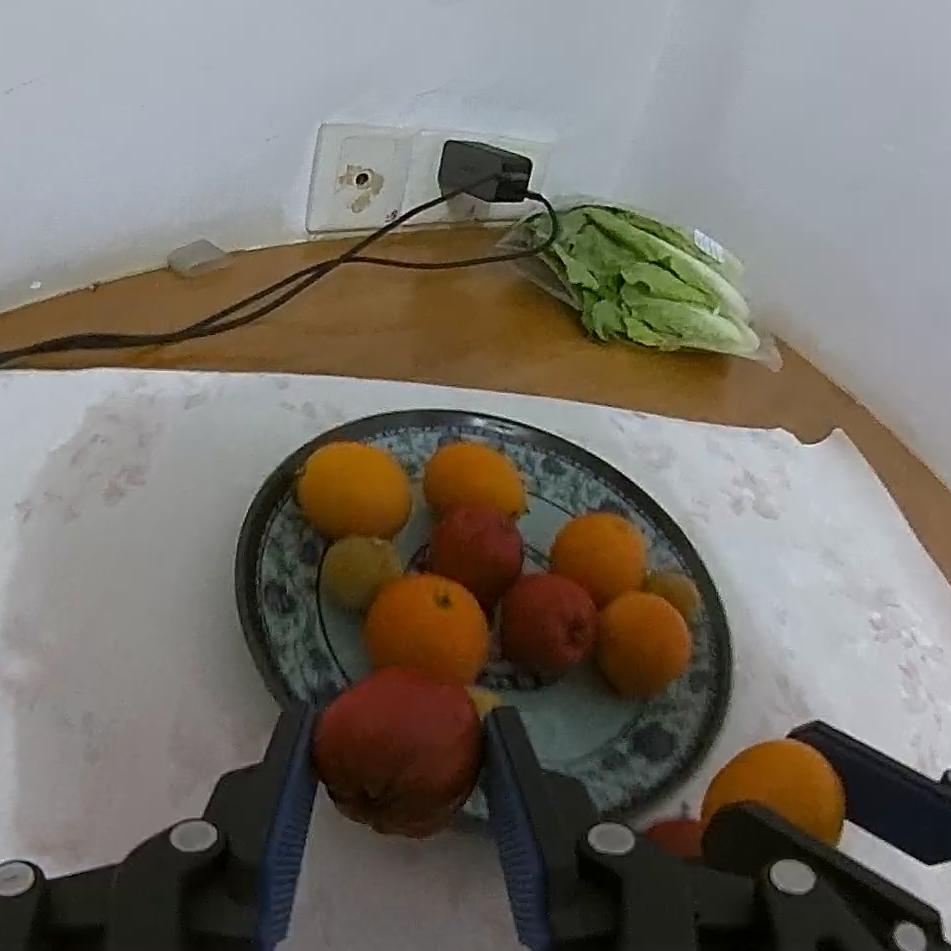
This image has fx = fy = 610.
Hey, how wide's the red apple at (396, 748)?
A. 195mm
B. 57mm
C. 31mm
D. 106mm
C

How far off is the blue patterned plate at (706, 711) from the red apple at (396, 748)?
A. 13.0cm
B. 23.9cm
A

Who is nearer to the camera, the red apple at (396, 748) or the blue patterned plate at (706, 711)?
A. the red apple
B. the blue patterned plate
A

